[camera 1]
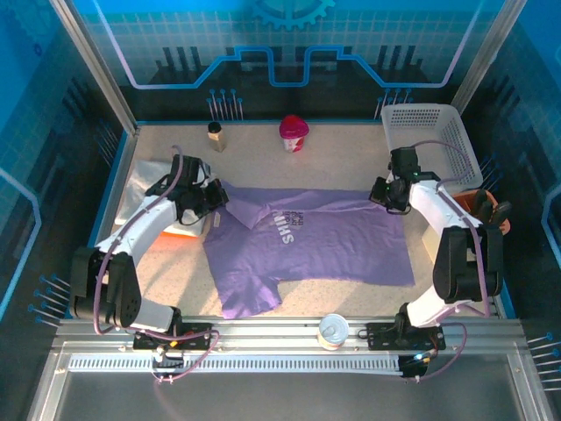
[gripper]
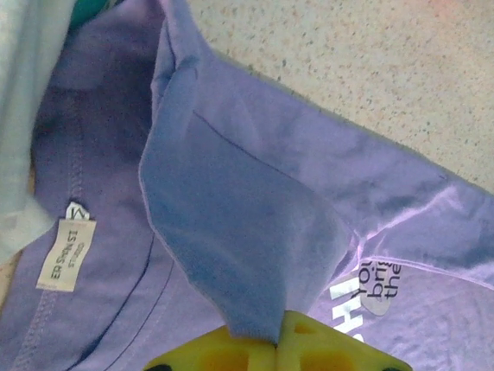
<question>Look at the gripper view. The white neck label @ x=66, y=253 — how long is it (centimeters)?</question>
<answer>Approximately 4.3 cm</answer>
